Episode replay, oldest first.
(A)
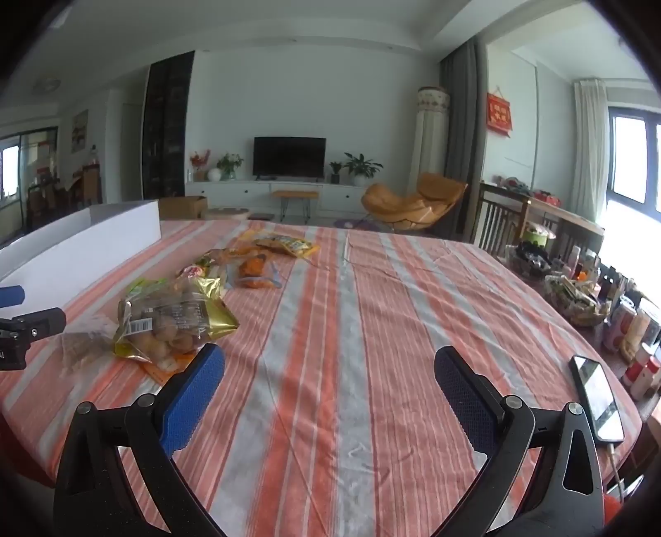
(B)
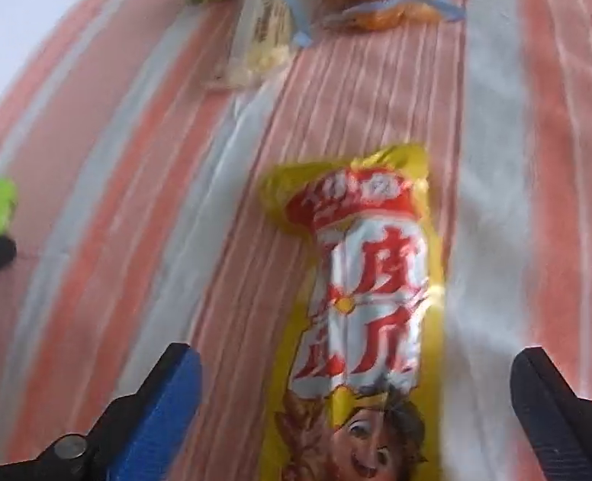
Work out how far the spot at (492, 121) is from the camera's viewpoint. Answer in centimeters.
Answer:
around 16.7 cm
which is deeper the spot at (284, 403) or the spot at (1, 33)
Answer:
the spot at (1, 33)
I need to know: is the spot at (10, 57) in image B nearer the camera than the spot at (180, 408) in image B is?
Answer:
no
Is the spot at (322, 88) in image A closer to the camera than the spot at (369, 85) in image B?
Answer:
no
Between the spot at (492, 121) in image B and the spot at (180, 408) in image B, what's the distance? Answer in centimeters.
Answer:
around 14.8 cm
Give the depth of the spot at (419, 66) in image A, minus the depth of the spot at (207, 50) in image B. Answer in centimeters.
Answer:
195.5 cm
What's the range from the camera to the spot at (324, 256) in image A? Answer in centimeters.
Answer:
around 50.1 cm
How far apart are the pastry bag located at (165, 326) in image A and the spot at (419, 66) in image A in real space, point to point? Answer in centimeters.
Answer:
around 353.3 cm
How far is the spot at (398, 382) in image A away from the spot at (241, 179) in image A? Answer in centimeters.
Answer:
around 314.9 cm
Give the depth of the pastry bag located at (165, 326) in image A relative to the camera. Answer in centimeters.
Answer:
around 18.8 cm
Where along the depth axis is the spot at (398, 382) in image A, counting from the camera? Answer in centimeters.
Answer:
around 22.5 cm
